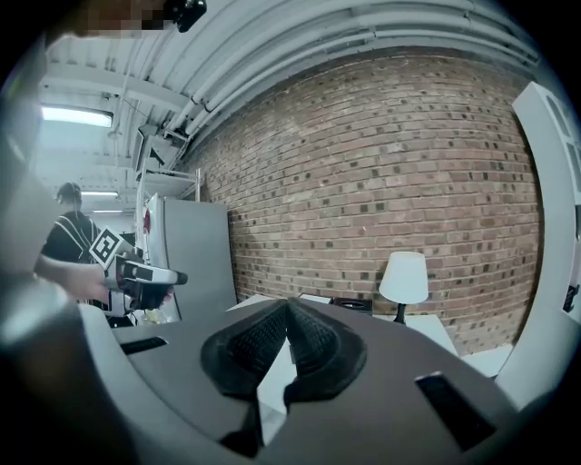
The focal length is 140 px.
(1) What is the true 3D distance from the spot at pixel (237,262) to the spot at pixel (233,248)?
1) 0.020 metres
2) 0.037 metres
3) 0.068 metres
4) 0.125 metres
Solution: 4)
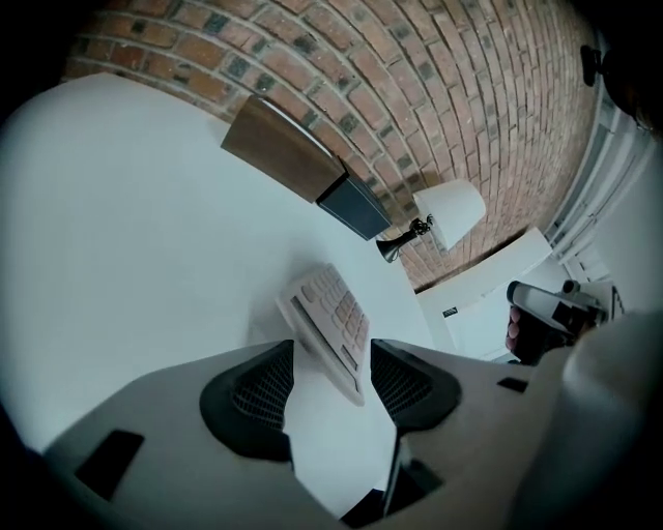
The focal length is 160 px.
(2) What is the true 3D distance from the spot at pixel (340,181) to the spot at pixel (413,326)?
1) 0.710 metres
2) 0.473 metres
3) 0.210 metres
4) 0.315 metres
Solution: 2)
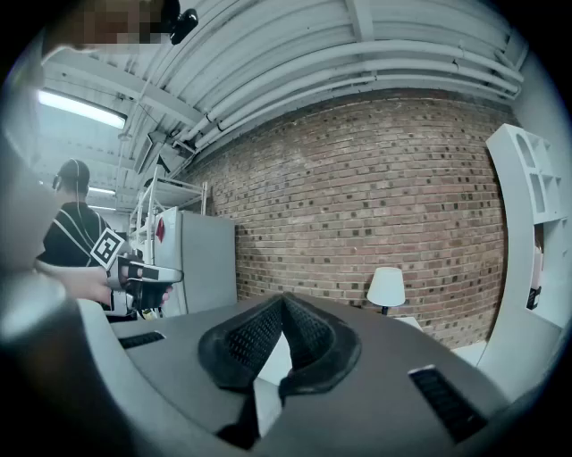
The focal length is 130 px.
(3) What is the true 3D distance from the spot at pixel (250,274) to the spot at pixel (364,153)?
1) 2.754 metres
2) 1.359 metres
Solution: 2)
